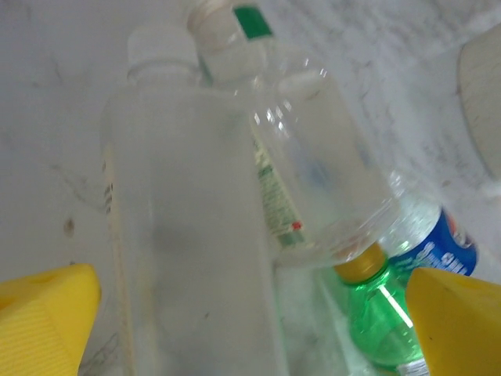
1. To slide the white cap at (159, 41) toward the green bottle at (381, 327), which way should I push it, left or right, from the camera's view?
right
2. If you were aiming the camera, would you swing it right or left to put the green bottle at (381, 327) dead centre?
right
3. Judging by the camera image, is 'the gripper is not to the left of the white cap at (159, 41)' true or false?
true
